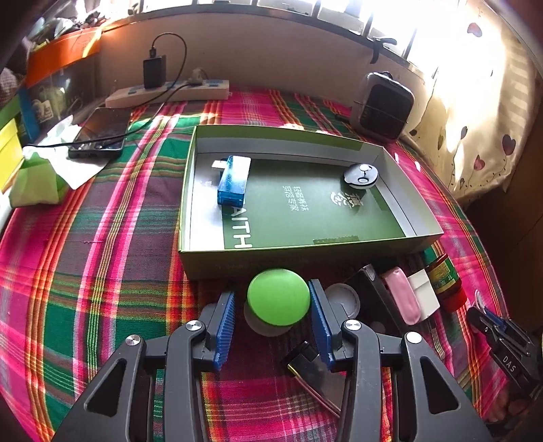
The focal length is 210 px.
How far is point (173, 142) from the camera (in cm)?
21.0
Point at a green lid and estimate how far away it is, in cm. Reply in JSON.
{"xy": [278, 301], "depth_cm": 10.1}
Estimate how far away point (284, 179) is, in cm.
20.6
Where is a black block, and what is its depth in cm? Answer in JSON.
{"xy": [370, 292], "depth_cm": 12.1}
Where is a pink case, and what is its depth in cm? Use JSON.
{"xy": [404, 299], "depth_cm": 12.5}
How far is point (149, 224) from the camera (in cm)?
14.7
